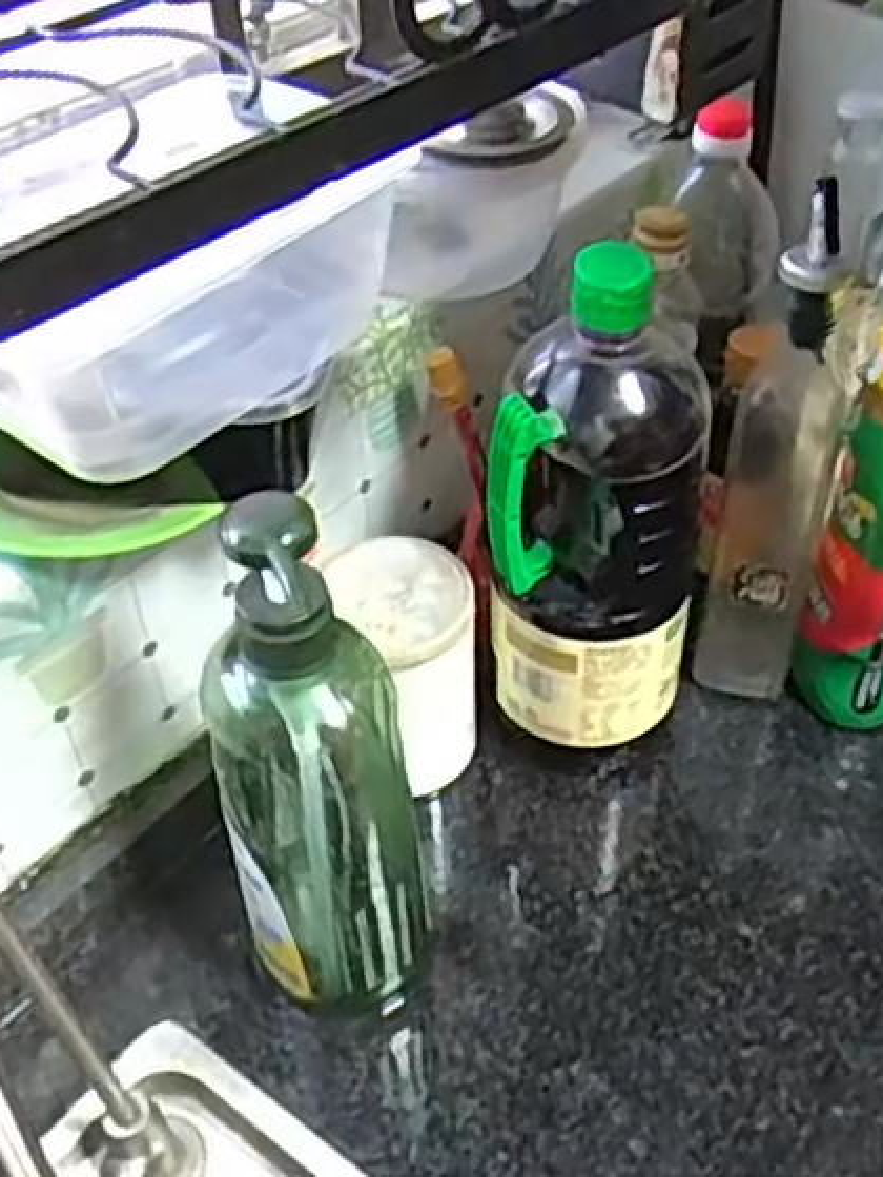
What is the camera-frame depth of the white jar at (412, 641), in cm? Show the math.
Edge pixels: (356, 543), (458, 779)
True span across the line of sight: about 13.8 cm
Apparent span = sqrt((458 - 356)^2 + (779 - 543)^2) = 257 px
Focal length: about 1220 px
Depth = focal length * true span / apparent span = 1220 * 13.8 / 257 = 65.5 cm
